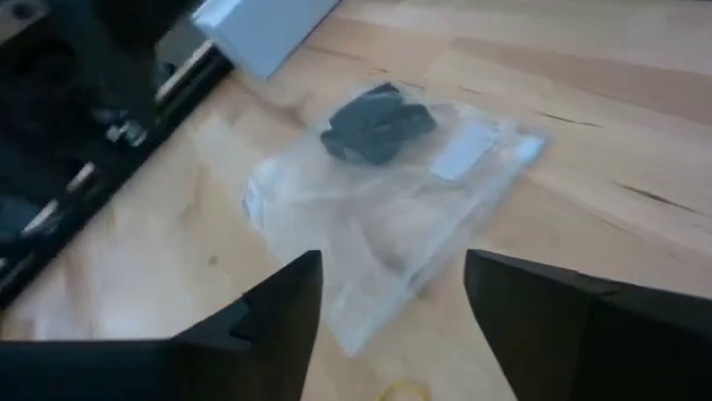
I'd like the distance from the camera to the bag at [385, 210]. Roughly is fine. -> It's roughly 24 centimetres from the lens.
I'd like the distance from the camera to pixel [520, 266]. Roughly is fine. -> It's roughly 8 centimetres from the lens.
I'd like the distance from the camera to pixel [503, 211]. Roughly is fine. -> It's roughly 20 centimetres from the lens.
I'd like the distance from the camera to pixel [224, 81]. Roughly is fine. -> It's roughly 50 centimetres from the lens.
